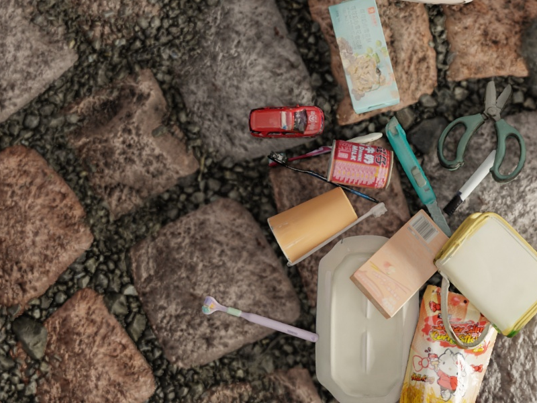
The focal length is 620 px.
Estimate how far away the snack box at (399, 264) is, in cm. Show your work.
Edge pixels: (368, 299), (441, 229)
True size parallel to the image plane ≈ 15.1 cm
Size in the image = √((441 − 368)² + (299 − 229)²) = 101 px
Distance from the camera = focal length × true size / size in the image = 620 × 15.1 / 101 = 92.7 cm
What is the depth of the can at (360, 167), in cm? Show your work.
Edge pixels: (329, 161), (392, 170)
True size parallel to the image plane ≈ 9.7 cm
Size in the image = √((392 − 329)² + (170 − 161)²) = 64 px
Distance from the camera = focal length × true size / size in the image = 620 × 9.7 / 64 = 94.0 cm
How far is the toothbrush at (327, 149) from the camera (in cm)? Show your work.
Edge pixels: (269, 163), (382, 135)
True size parallel to the image plane ≈ 18.6 cm
Size in the image = √((382 − 269)² + (163 − 135)²) = 116 px
Distance from the camera = focal length × true size / size in the image = 620 × 18.6 / 116 = 99.4 cm
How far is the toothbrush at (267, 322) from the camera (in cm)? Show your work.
Edge pixels: (203, 303), (316, 341)
True size parallel to the image plane ≈ 18.5 cm
Size in the image = √((316 − 203)² + (341 − 303)²) = 119 px
Distance from the camera = focal length × true size / size in the image = 620 × 18.5 / 119 = 96.4 cm
